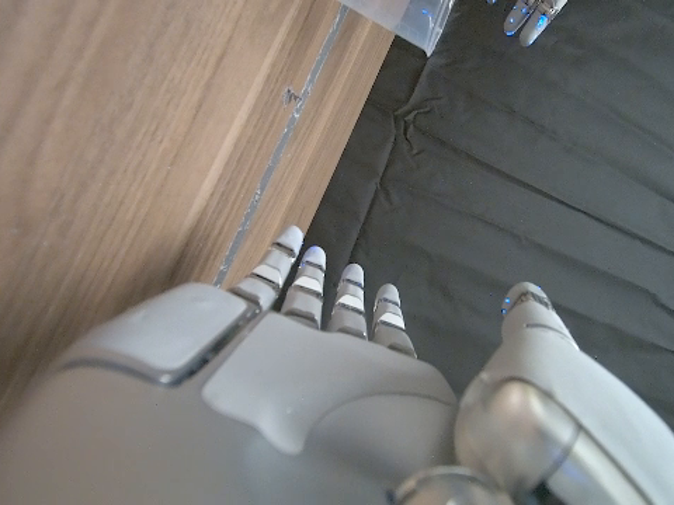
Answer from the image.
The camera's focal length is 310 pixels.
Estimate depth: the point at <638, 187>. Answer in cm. approximately 51 cm
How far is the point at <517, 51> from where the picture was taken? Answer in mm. approximately 544 mm
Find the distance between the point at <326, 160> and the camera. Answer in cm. approximately 48 cm
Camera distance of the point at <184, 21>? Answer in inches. approximately 6 in
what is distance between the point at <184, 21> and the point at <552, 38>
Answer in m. approximately 0.66 m
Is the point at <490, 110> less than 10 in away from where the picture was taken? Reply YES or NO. NO
